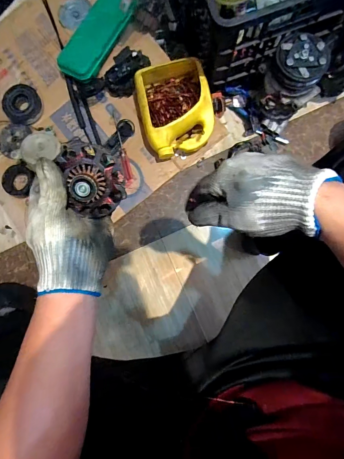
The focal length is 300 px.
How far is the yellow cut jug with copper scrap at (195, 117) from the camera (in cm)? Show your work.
Edge pixels: (168, 62), (190, 154)
Physical size ≈ 24.8 cm
Apparent size = sqrt((190 - 168)^2 + (154 - 62)^2) = 95 px
Distance from the camera = focal length * physical size / apparent size = 300 * 24.8 / 95 = 78.3 cm
